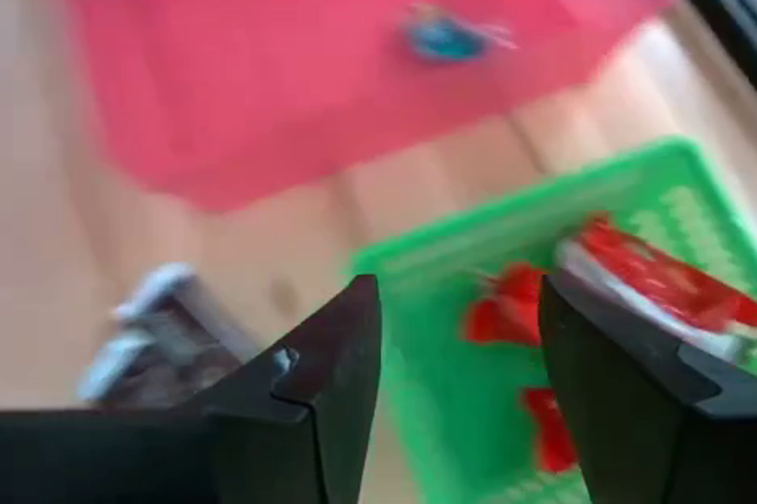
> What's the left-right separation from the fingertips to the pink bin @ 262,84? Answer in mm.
For the fingers to line up with the pink bin @ 262,84, the hand should shift 96 mm left.
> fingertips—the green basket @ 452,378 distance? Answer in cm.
The gap from the gripper tips to the green basket @ 452,378 is around 13.2 cm.
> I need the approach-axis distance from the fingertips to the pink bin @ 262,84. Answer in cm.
Counting only the direction the gripper points, the pink bin @ 262,84 is ahead of the jaw tips by 18.7 cm.
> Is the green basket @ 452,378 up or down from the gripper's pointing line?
In the gripper's frame, pointing straight at the green basket @ 452,378 requires the gripper to move down.
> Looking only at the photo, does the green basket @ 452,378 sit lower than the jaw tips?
Yes.
